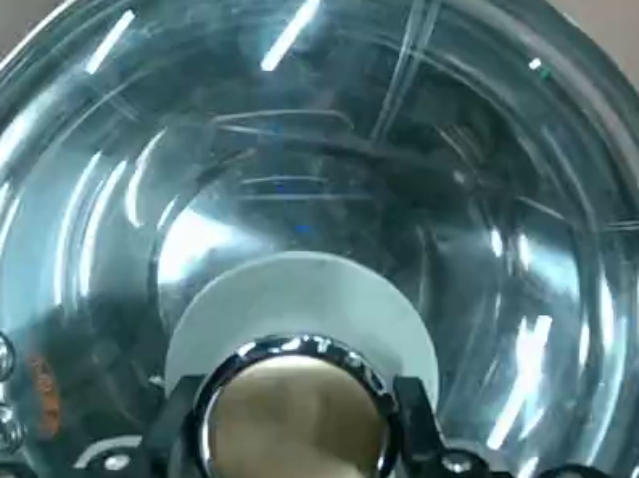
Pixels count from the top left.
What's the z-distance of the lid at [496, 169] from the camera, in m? 0.191 metres.
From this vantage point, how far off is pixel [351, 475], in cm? 13.4 centimetres.
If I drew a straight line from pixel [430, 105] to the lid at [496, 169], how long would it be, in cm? 2.9 centimetres.
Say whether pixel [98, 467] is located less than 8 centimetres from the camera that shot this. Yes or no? No.
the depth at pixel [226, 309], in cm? 15.6 centimetres.
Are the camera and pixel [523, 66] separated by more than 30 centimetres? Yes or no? No.
